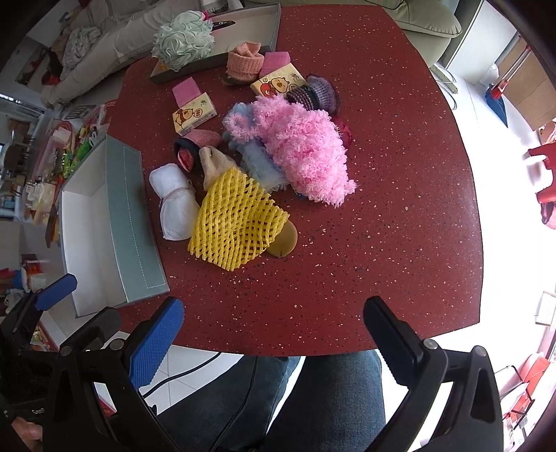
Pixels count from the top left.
| distance from camera to the spot at pixel column 362, row 271 (m) | 0.264 |
| depth reading for the spot at pixel column 295, row 162 (m) | 0.213 |
| Euclidean the spot at pixel column 184, row 146–the spot at pixel column 337, row 283 (m) | 0.290 |
| nearer of the spot at pixel column 169, row 155 and the spot at pixel column 184, row 146 | spot at pixel column 184, row 146 |
| the spot at pixel column 337, row 283 vs the spot at pixel column 169, row 129 nearer | spot at pixel column 337, row 283 |
| Distance (the spot at pixel column 169, row 129, the spot at pixel column 169, row 155) (m) | 0.061 |
| lens-to-spot at pixel column 441, row 297 distance (m) | 0.235 |
| point-to-point distance the spot at pixel column 441, row 297–the spot at pixel column 295, row 162 (m) | 0.281 |
